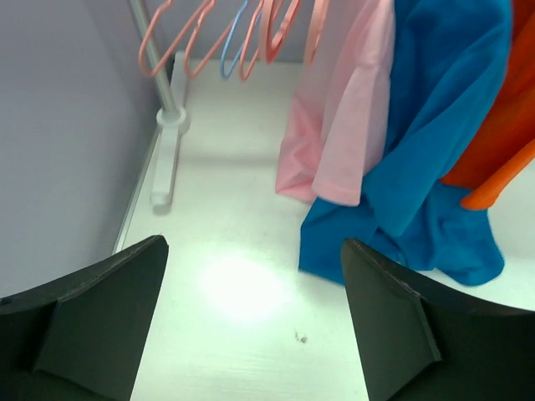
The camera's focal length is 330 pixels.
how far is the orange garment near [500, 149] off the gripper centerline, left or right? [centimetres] 28.6 centimetres right
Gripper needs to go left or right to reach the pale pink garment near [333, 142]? Right
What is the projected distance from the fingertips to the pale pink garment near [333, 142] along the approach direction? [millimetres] 150 millimetres
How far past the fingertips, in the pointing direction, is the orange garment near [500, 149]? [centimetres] 21.5 centimetres
